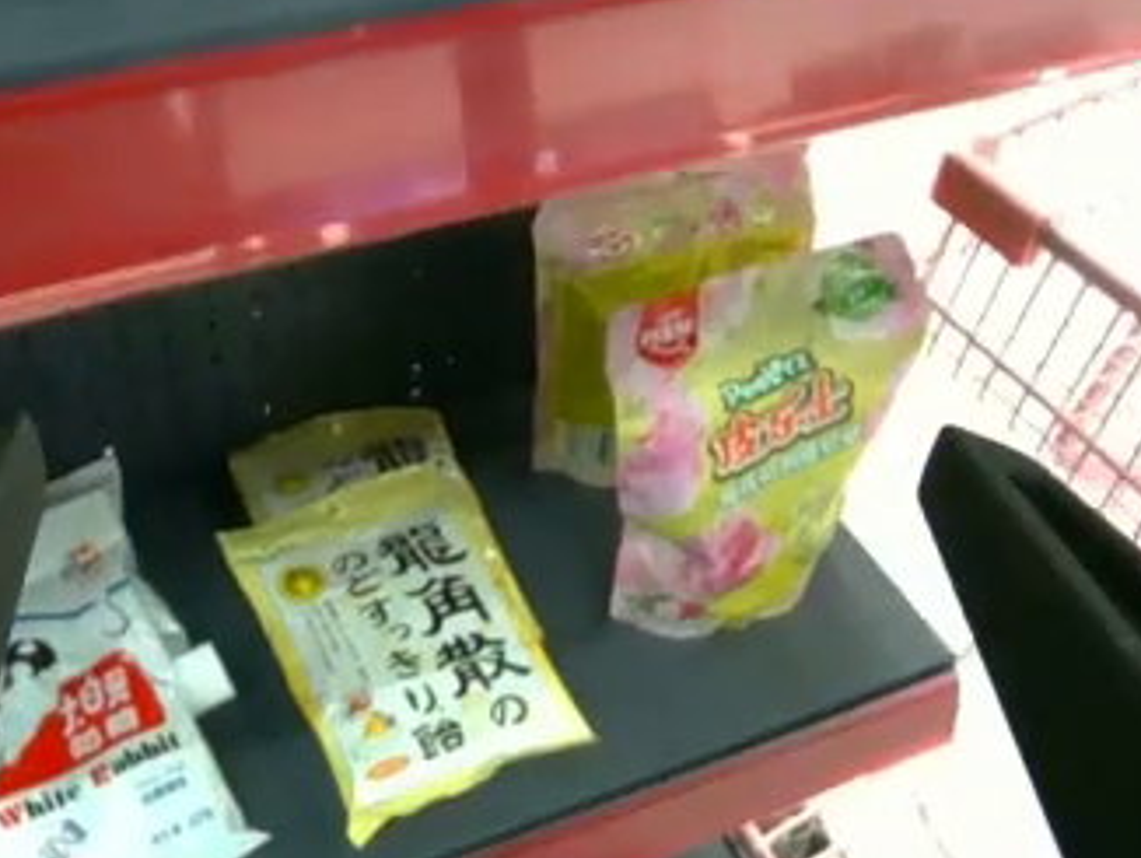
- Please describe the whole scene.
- Several packaged goods sit on a dark shelf with red edging, including white, yellow, and green-and-pink packages. A wire cart or basket with red parts is visible on the right against a very bright background. A black gripper finger reaches in from the right side.
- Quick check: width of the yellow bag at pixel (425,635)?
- Roughly 12.9 cm
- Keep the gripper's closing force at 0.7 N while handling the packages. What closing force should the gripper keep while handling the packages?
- The gripper should keep a closing force of 0.7 N.
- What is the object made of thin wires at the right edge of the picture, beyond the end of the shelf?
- A wire cart or basket with red parts
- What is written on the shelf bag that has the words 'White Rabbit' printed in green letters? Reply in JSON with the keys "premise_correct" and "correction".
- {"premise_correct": false, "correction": "The words 'White Rabbit' are not printed in green; they are in black letters with red initials."}
